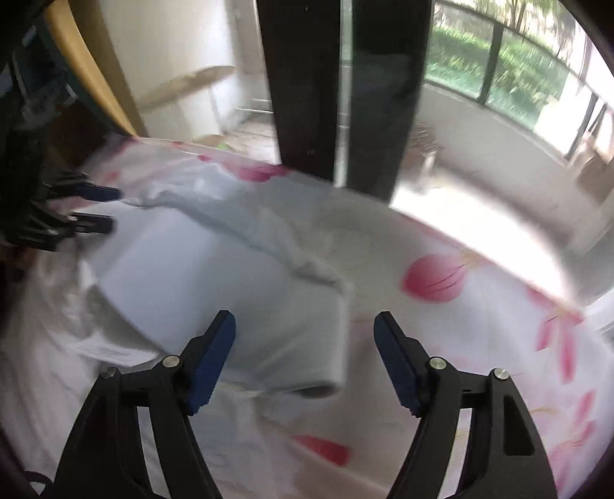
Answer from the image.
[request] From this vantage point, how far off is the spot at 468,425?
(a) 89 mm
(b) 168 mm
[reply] a
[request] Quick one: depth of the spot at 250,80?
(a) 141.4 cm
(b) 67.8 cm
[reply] a
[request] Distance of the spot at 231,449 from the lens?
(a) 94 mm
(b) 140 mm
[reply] a
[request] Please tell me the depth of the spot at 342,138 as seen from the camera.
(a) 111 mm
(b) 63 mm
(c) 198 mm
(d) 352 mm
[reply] c
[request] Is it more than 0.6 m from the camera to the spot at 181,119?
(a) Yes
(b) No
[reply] a
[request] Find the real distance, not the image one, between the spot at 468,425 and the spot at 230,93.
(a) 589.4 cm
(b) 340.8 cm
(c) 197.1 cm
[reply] c
